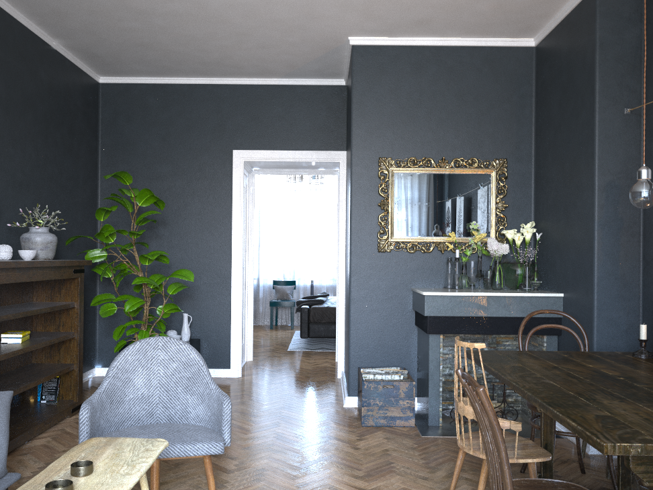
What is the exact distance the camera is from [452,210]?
4.85m

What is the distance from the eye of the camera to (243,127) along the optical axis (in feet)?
19.8

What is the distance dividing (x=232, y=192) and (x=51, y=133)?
174 cm

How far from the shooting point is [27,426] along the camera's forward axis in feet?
12.6

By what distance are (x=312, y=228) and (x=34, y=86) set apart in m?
6.69

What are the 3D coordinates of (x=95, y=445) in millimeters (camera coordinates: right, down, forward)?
(-803, 699, 2059)

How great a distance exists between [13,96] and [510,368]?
393cm

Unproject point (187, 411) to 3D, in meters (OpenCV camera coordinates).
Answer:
(-0.67, 0.80, 2.86)

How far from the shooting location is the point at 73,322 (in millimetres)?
4587

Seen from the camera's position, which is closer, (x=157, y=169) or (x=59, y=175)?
(x=59, y=175)

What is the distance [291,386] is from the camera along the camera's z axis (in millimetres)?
5563

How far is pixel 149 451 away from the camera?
6.60ft

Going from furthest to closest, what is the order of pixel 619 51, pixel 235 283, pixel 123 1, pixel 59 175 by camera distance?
1. pixel 235 283
2. pixel 59 175
3. pixel 123 1
4. pixel 619 51

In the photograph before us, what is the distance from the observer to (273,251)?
34.5 ft

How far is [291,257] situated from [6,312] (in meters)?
6.94

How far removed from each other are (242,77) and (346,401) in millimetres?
3321

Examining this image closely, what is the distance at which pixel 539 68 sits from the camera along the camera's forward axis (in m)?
4.81

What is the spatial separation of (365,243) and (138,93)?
2927mm

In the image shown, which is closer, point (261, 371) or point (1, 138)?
point (1, 138)

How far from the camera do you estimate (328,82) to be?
602cm

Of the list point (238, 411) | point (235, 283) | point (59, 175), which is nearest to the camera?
point (238, 411)

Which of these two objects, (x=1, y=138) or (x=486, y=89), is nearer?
(x=1, y=138)

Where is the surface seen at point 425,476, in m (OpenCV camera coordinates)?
(0.55, 1.29, 3.30)
